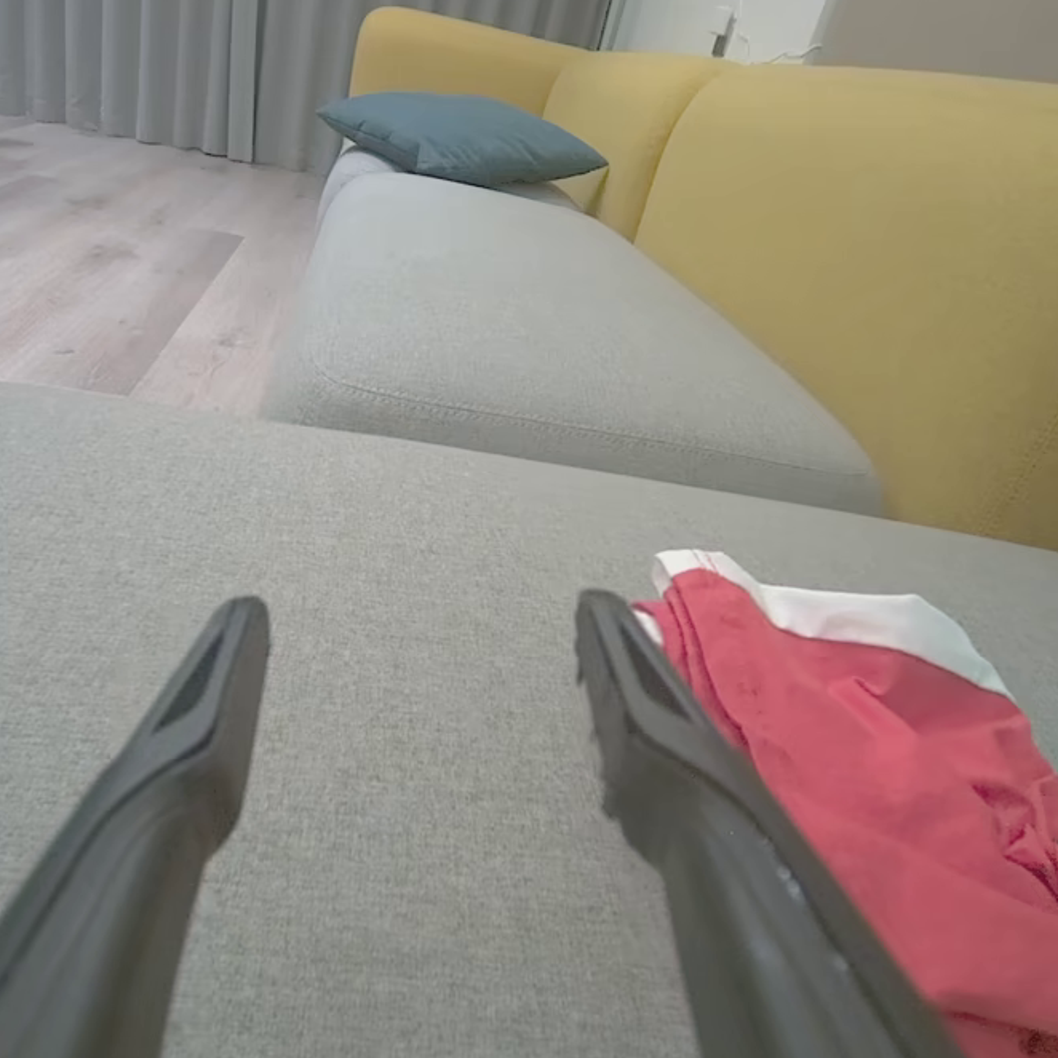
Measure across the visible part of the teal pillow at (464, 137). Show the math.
True span: about 66.1 cm
Endpoints: (318, 113), (607, 162)
Span in pixels = sqrt((607 - 318)^2 + (162 - 113)^2) = 293 px
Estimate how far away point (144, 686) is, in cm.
25.4
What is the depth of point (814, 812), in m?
0.20
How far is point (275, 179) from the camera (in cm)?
321.9
